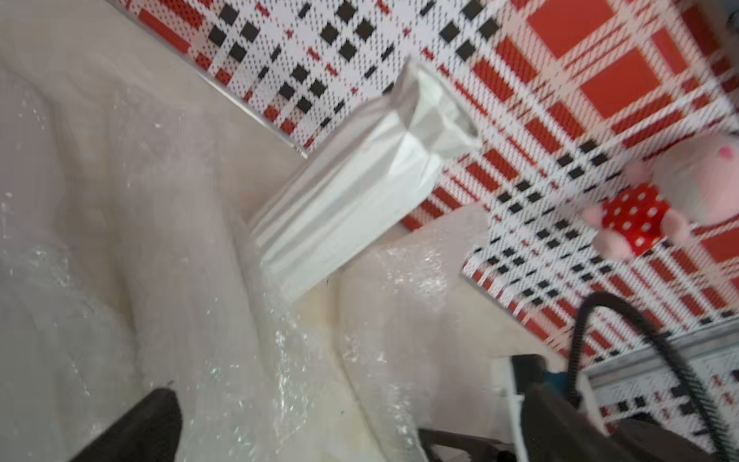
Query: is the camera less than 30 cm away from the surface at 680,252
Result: No
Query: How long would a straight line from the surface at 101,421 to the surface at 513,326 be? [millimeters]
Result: Around 651 mm
